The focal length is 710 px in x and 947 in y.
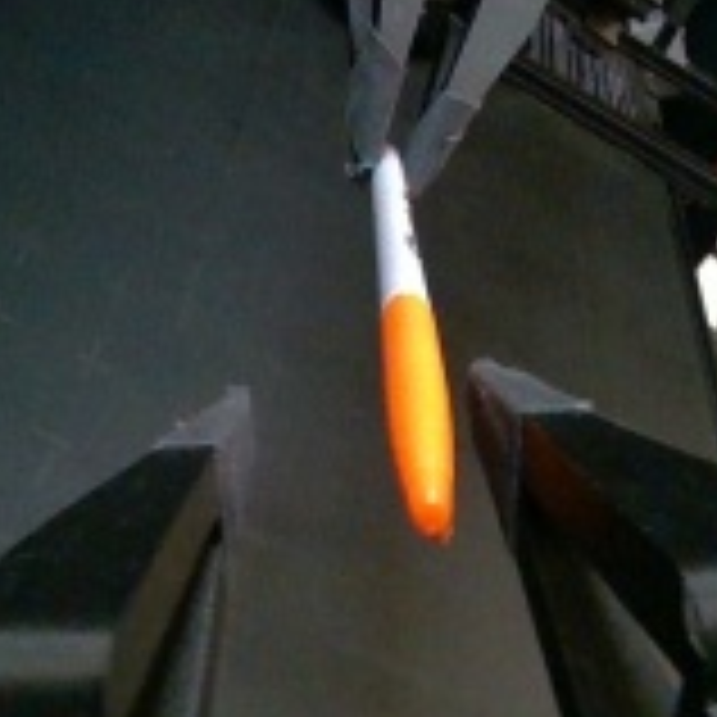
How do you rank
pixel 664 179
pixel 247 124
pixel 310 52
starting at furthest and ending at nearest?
pixel 664 179 > pixel 310 52 > pixel 247 124

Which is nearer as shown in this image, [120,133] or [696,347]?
[120,133]

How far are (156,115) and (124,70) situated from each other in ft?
0.127

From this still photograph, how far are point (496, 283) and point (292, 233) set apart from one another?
163mm

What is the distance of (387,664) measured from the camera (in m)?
0.363

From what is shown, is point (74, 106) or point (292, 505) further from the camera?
point (74, 106)

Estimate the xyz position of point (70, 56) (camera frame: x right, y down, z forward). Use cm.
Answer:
(-20.0, -15.7, 47.8)

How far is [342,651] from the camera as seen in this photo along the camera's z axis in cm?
35.7

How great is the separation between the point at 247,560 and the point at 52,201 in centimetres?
20.0

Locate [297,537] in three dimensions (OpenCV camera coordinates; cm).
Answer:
(-3.2, 6.9, 37.6)

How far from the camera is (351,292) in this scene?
476 mm

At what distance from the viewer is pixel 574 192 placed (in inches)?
25.58

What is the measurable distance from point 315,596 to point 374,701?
0.153ft

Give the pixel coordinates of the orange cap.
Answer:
(424, 415)

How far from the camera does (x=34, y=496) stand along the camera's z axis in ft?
1.086

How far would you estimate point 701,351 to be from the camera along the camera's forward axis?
0.605 m

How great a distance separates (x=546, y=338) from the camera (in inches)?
20.98

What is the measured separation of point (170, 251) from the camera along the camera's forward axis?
0.431 metres
